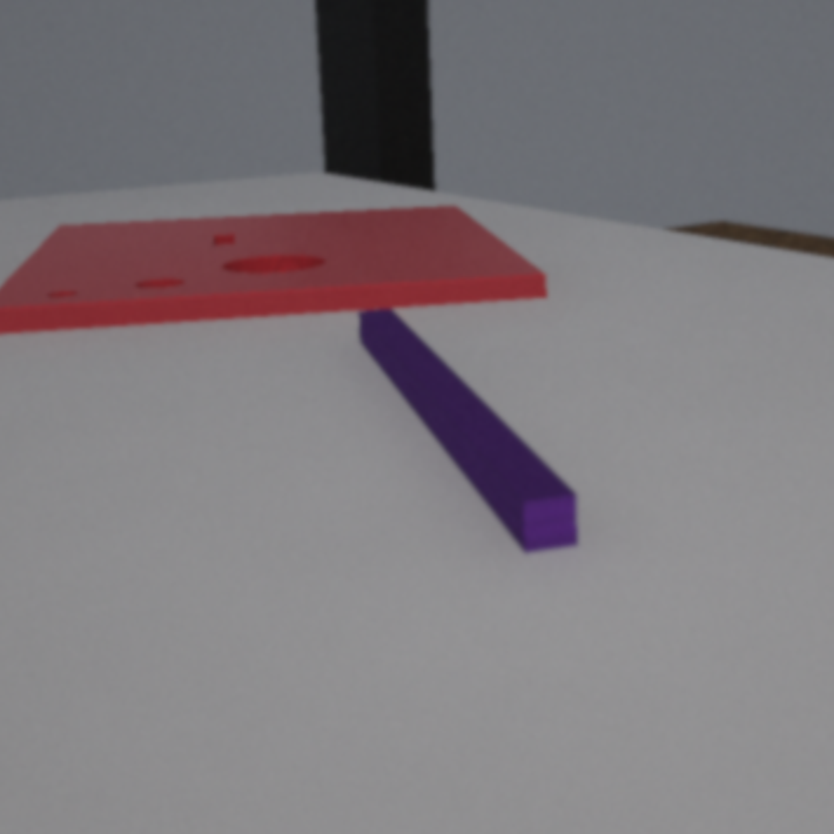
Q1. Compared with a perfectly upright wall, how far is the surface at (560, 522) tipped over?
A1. about 0°

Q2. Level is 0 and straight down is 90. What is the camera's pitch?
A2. about 17°

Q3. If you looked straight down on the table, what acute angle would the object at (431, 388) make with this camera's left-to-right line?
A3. about 78°

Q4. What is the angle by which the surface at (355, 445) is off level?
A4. about 0°

